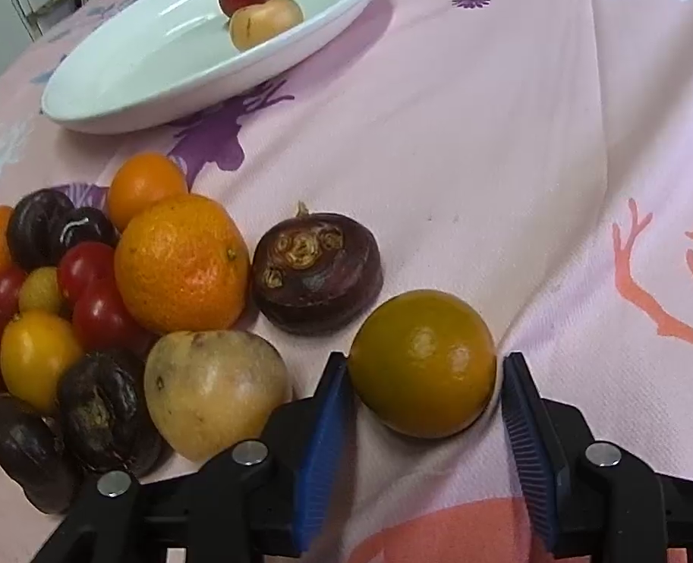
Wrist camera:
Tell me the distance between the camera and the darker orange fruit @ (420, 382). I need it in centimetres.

approximately 10.2 centimeters

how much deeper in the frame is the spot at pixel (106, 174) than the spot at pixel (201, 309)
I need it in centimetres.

approximately 10.0 centimeters

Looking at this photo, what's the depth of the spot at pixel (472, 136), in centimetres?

approximately 18.3 centimeters

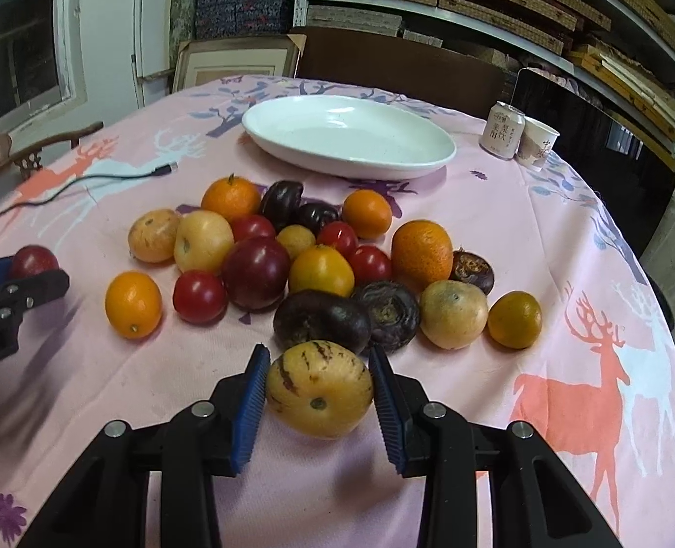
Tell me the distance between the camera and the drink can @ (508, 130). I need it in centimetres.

approximately 39.8 centimeters

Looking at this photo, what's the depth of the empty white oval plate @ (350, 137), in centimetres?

approximately 35.9 centimeters

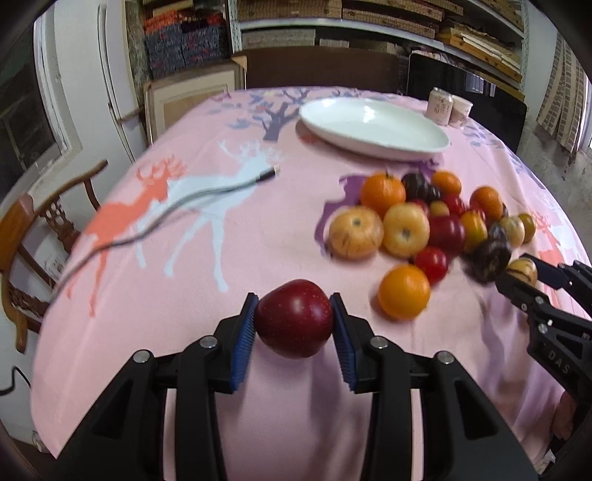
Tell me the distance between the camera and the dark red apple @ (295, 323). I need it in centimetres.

approximately 9.3 centimeters

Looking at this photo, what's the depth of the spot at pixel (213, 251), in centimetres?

approximately 18.3 centimeters

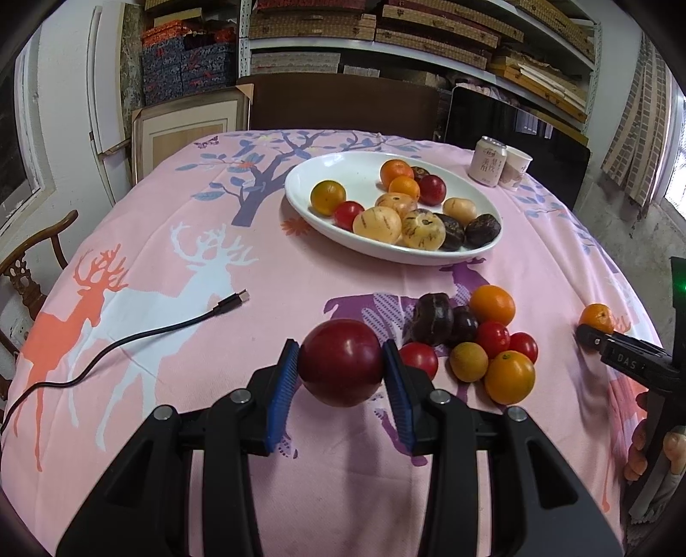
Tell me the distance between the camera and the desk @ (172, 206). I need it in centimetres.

approximately 27.3 centimeters

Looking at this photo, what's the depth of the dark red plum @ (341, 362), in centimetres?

approximately 10.1 centimeters

